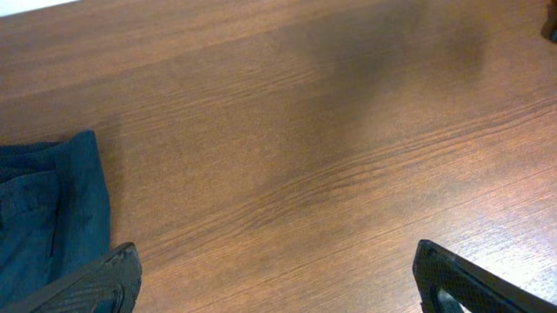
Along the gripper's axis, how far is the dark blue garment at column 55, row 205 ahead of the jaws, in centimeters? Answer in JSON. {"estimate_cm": 17.7}
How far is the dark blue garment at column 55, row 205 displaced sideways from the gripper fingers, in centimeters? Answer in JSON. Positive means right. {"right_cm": -24.3}
